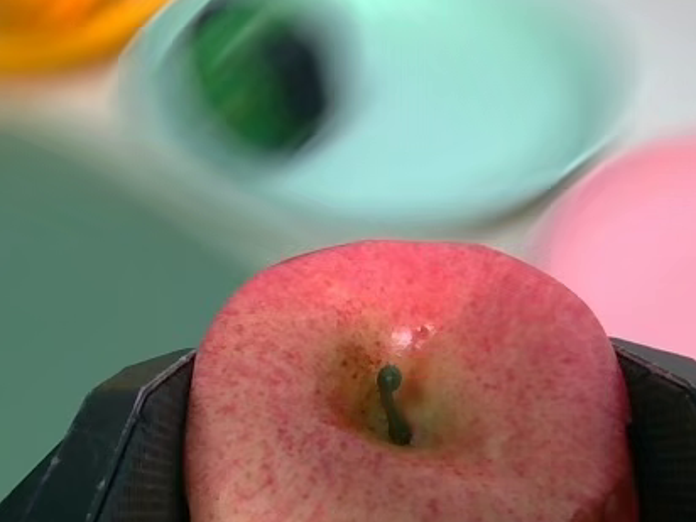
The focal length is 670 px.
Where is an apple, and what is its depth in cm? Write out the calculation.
Position in the image: (411, 485)
Endpoints: (186, 485), (632, 485)
Size in pixels = 632 − 186 = 446 px
Real size ≈ 5.3 cm
Depth = focal length × real size / size in pixels = 670 × 5.3 / 446 = 8.0 cm
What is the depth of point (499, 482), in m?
0.074
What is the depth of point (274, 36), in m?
0.236
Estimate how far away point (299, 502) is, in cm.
7.2
